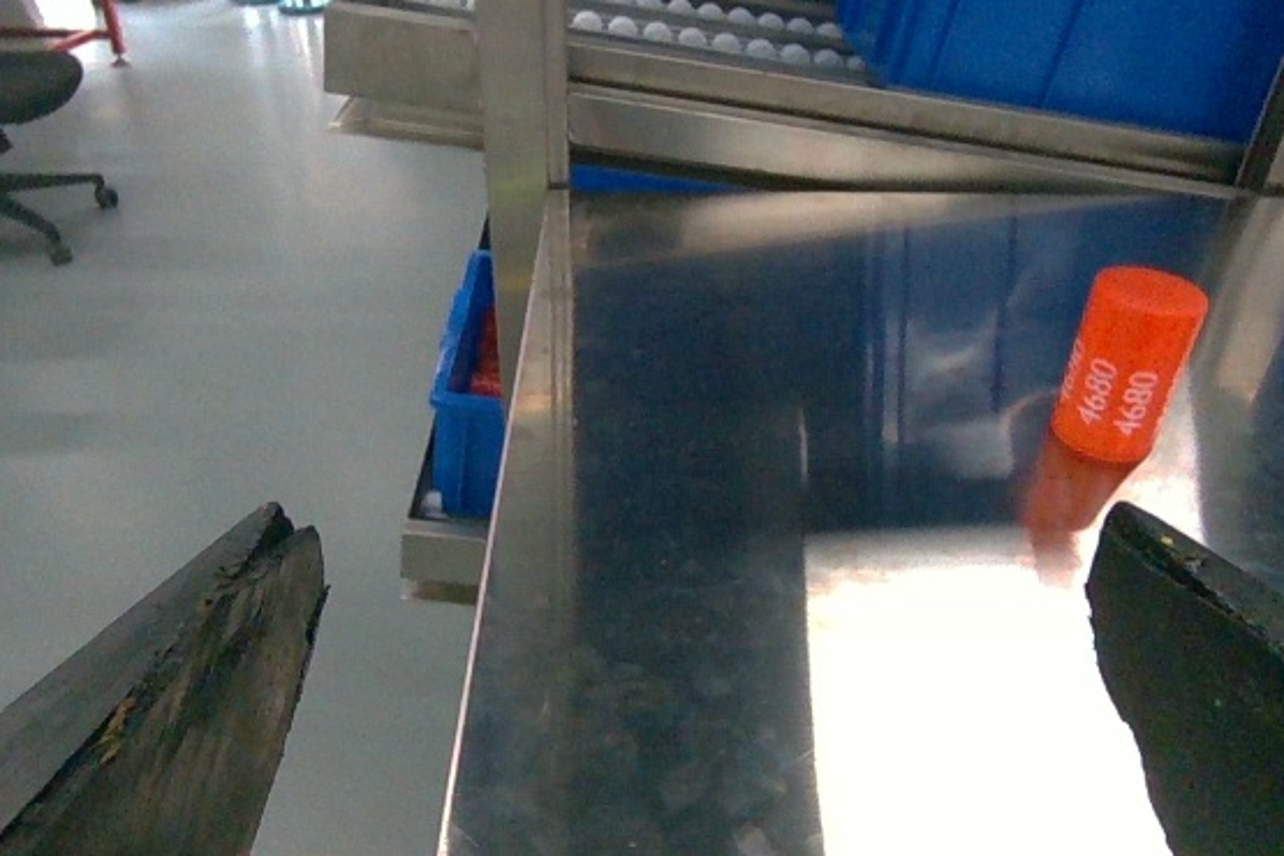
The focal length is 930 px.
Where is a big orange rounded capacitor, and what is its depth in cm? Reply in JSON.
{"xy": [1141, 322], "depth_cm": 41.0}
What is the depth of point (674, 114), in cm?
73.1
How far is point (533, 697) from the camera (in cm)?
31.8
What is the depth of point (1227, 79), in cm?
79.9
